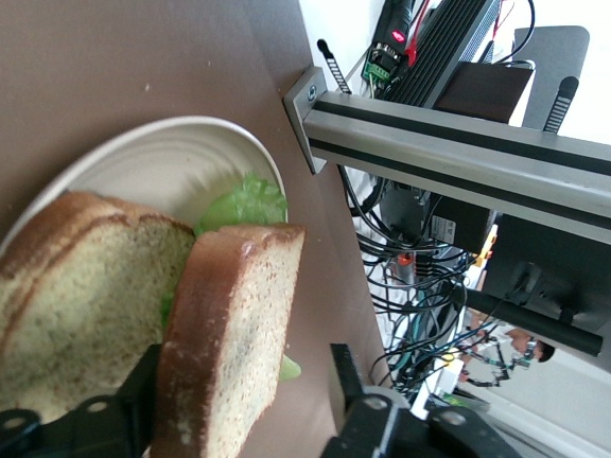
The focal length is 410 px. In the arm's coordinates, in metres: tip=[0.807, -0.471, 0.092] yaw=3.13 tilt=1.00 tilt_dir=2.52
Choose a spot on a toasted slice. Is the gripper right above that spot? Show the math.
Toasted slice: at (227, 324)
Where the gripper would land: (249, 363)
Gap right in the picture ≈ -0.011 m
Gap up in the picture ≈ 0.036 m
Picture right, in the arm's axes = (cos(yaw), sin(yaw)) = (cos(3.13), sin(3.13)) = (-1.000, 0.012)
Picture up, in the arm's axes = (-sin(yaw), cos(yaw)) = (-0.012, -1.000)
Move = gap right * picture right + gap up * picture up = -0.011 * (-1.000, 0.012) + 0.036 * (-0.012, -1.000) = (0.011, -0.036) m
Target = tip + move = (0.807, -0.471) + (0.011, -0.036) = (0.818, -0.507) m
Length of the move = sqrt(0.011^2 + (-0.036)^2) = 0.038 m
Lined up (within 0.02 m)? 0.038 >= 0.02, so no
